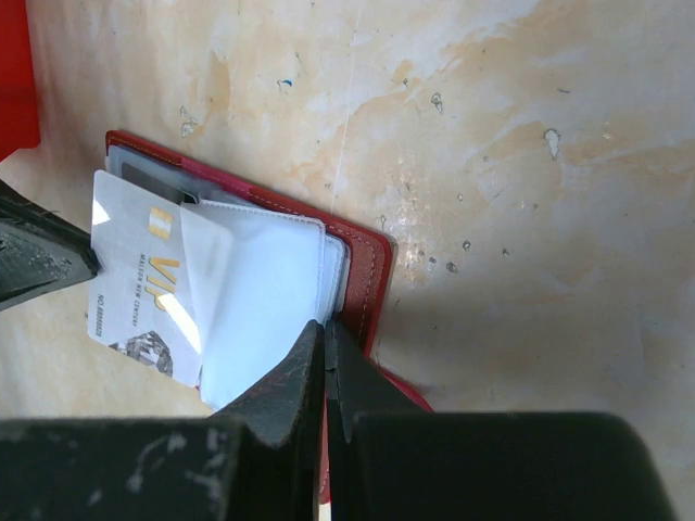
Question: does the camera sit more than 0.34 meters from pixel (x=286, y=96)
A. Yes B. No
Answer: B. No

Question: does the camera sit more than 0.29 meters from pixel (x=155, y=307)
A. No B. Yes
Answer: A. No

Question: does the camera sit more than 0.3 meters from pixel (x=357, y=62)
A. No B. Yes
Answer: A. No

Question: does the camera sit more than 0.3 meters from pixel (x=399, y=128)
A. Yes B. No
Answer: B. No

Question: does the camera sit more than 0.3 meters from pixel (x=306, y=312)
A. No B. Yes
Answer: A. No

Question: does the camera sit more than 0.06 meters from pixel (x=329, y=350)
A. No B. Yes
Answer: B. Yes

